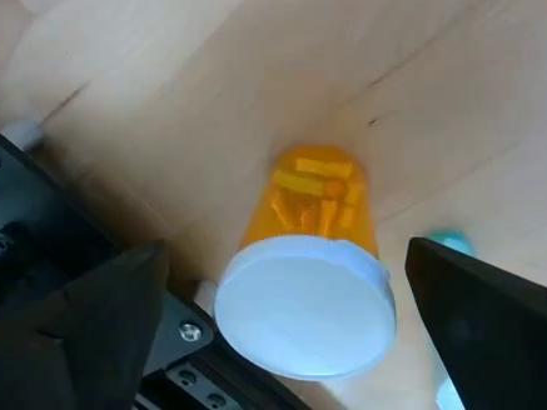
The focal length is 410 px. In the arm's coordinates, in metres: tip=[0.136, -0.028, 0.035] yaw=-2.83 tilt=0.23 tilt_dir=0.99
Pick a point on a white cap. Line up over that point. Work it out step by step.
White cap: at (303, 305)
Spot straight below the gripper: (284, 260)
Offset right in the image: about 0.006 m
Offset up in the image: about -0.006 m
Image right, in the arm's axes = (cos(yaw), sin(yaw)) = (cos(-2.83), sin(-2.83)) = (-0.952, -0.307)
Image up, in the arm's axes = (-sin(yaw), cos(yaw)) = (0.307, -0.952)
Move = offset right * image right + offset up * image up = 0.006 * (-0.952, -0.307) + (-0.006) * (0.307, -0.952) = (-0.008, 0.004) m
Target = tip + move = (0.136, -0.028) + (-0.008, 0.004) = (0.128, -0.024) m
Length of the move = sqrt((-0.008)^2 + 0.004^2) = 0.009 m
Lined up to begin with (within 0.02 m)? 0.009 < 0.02, so yes
